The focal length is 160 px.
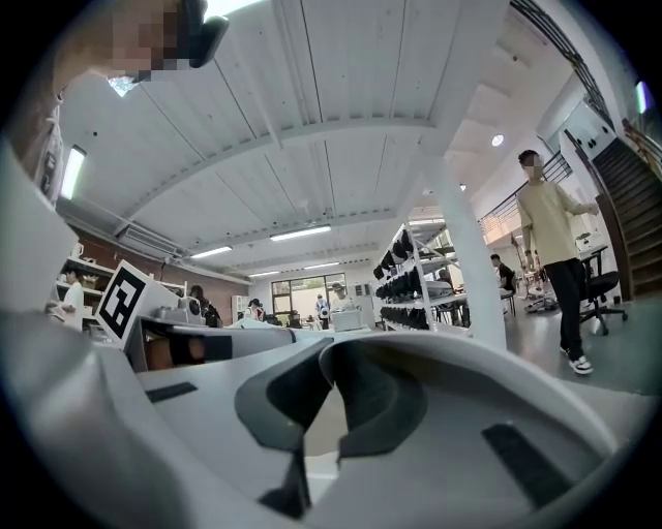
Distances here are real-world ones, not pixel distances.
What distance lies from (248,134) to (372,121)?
1.345m

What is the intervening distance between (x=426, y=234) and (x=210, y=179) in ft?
10.152

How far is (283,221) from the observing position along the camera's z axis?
10.346ft

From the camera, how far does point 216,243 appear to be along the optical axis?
136.02 inches

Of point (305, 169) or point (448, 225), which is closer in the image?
point (448, 225)

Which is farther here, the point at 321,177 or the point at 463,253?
the point at 321,177

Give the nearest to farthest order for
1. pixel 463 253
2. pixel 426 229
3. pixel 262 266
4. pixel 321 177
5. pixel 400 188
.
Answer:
1. pixel 463 253
2. pixel 426 229
3. pixel 321 177
4. pixel 400 188
5. pixel 262 266

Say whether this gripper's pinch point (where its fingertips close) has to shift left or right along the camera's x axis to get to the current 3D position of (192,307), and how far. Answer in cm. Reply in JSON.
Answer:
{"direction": "left", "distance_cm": 14.5}

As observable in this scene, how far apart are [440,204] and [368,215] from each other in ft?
5.896

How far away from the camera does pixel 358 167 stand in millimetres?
2025

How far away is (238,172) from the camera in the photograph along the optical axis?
1.759 meters

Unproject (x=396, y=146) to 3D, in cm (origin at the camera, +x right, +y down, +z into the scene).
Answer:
(81.1, -150.1, 168.4)

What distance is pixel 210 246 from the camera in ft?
11.401

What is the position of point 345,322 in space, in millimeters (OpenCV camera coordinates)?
(165, 870, 2114)

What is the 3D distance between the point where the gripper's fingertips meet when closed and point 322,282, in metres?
5.023

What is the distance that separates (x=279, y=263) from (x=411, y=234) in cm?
429.9

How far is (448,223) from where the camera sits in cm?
144.2

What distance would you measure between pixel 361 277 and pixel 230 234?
3.948m

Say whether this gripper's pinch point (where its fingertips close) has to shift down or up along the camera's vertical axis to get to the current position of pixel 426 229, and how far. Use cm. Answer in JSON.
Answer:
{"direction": "up", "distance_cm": 44.5}

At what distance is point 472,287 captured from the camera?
47.30 inches

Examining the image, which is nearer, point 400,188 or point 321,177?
point 321,177

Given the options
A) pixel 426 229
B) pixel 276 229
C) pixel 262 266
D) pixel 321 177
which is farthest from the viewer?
pixel 262 266

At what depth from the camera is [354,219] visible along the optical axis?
3.231m

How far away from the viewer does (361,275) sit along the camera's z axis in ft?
16.517

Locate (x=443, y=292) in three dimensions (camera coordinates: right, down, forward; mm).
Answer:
(1432, 417, 1794)

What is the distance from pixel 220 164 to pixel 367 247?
4.266m

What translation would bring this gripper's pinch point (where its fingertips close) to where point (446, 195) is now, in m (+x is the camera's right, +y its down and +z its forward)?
(1.229, -0.769, 1.312)
